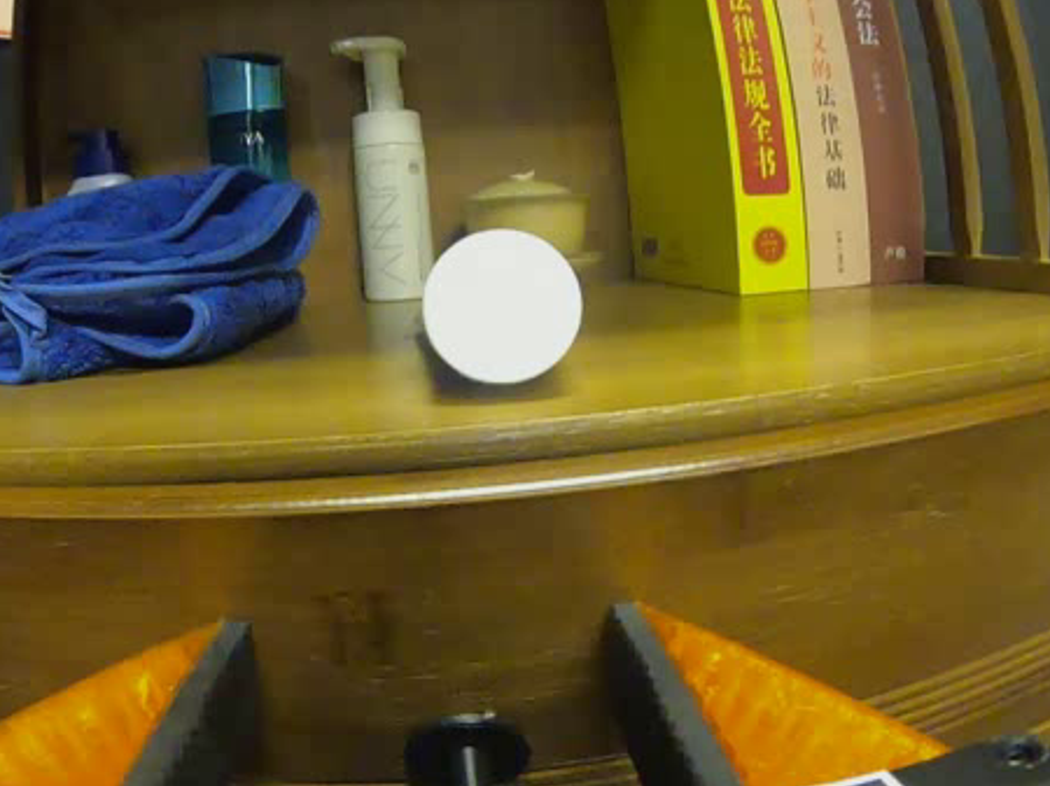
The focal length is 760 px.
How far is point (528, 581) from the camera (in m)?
0.155
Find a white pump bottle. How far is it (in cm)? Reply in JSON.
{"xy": [388, 178], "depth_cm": 51.4}
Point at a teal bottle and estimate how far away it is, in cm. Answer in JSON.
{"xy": [246, 113], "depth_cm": 49.6}
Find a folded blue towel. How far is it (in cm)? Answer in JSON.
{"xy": [89, 278], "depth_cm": 28.3}
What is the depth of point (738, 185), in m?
0.374
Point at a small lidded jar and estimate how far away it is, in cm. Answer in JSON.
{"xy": [526, 208], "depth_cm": 48.3}
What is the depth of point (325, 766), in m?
0.157
